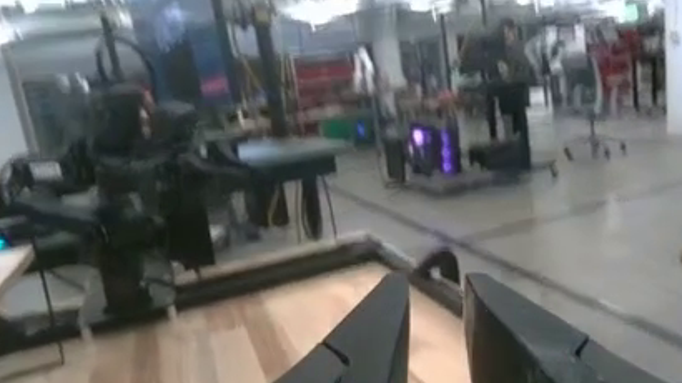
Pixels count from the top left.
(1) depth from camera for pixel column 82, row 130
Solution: 69.8 centimeters.
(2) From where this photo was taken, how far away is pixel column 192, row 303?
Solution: 79.8 centimeters.
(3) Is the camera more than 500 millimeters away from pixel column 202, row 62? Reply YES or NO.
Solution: YES.
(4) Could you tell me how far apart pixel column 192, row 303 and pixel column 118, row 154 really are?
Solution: 24.5 centimeters.
